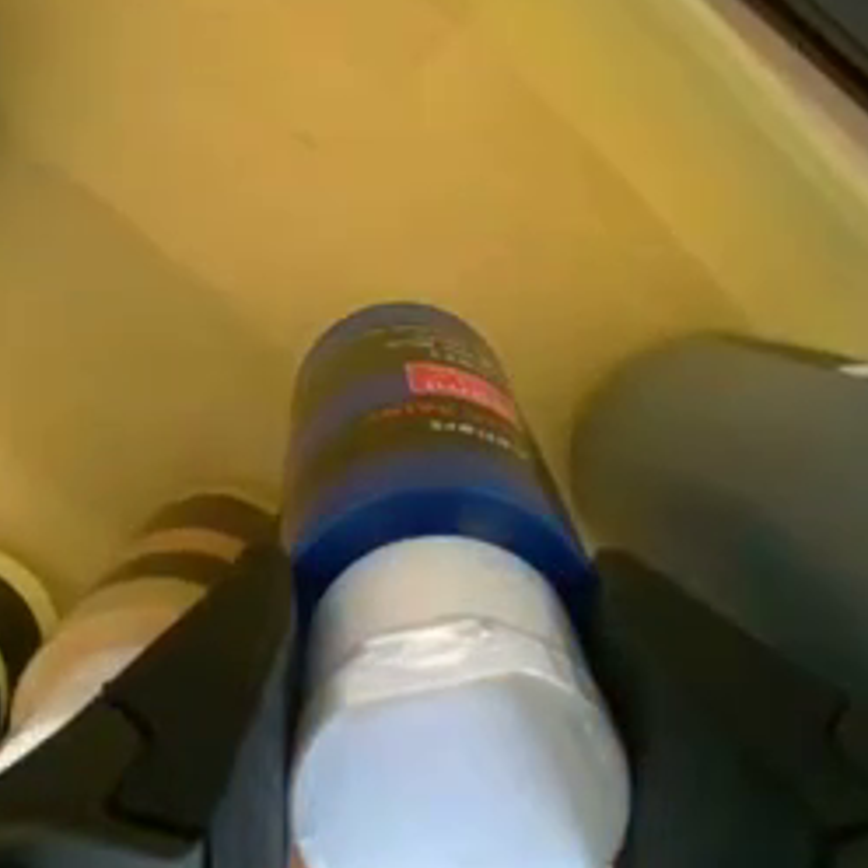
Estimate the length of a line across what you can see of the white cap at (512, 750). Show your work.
Actual size ≈ 2.5 cm
Edge pixels: (306, 723), (626, 765)
Size in the image = sqrt((626 - 306)^2 + (765 - 723)^2) = 323 px
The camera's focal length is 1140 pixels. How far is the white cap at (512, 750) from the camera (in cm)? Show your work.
Distance = focal length * actual size / size in the image = 1140 * 2.5 / 323 = 8.8 cm
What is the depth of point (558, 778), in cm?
8.6
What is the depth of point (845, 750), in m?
0.068
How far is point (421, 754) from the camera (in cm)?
8.6
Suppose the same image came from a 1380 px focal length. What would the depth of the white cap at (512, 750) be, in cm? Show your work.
Distance = focal length * actual size / size in the image = 1380 * 2.5 / 323 = 10.7 cm
